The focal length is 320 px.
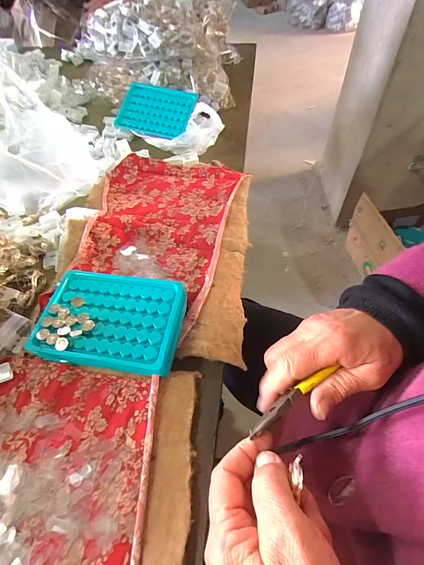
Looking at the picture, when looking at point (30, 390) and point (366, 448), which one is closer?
point (366, 448)

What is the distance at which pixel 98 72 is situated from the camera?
63.2cm

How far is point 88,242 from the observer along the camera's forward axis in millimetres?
396

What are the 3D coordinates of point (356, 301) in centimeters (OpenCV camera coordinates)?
(13.5, 1.8, 29.6)

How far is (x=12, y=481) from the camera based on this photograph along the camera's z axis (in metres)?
0.25

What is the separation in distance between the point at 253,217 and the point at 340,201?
37.8 centimetres

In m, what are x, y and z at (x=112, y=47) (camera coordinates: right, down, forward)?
(-0.186, -0.439, 0.588)

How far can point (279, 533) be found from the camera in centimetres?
17.1

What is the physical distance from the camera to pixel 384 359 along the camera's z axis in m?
0.25

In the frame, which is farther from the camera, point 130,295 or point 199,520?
point 130,295

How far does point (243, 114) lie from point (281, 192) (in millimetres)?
949

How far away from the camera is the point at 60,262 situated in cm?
39.9

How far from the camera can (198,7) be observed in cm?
56.4

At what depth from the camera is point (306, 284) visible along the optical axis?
1.22 meters

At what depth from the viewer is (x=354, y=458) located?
299 mm

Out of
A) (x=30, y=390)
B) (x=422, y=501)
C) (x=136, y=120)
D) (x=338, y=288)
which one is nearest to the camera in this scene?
(x=422, y=501)

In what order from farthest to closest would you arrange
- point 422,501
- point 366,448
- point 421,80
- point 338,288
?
point 338,288 > point 421,80 > point 366,448 > point 422,501

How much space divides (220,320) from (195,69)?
0.51 metres

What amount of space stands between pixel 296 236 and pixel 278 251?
125mm

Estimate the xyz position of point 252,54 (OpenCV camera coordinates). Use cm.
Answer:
(10.0, -55.8, 77.3)

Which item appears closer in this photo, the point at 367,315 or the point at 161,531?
the point at 161,531

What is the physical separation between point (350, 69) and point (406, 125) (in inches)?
10.41

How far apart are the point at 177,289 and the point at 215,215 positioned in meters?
0.15
